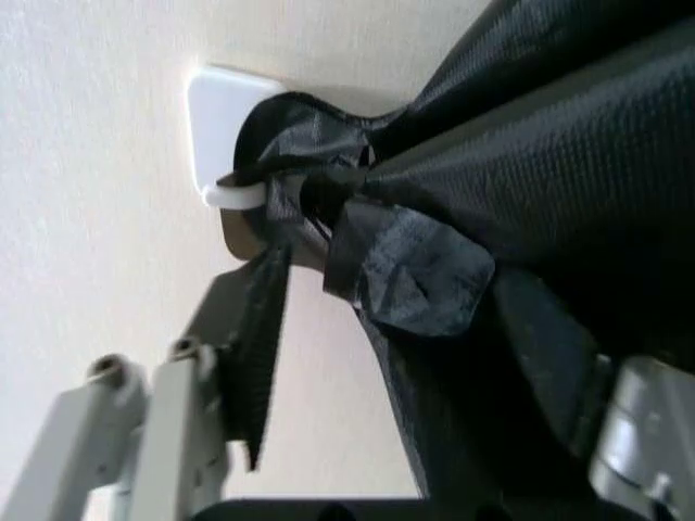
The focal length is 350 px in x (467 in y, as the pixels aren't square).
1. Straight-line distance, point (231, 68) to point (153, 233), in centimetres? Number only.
9.2
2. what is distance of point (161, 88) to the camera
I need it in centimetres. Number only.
16.3
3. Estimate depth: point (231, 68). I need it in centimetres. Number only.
15.4
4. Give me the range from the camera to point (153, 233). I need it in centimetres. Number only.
20.1
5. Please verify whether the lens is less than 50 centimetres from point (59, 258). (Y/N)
Y
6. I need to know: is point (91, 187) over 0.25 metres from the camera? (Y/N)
N
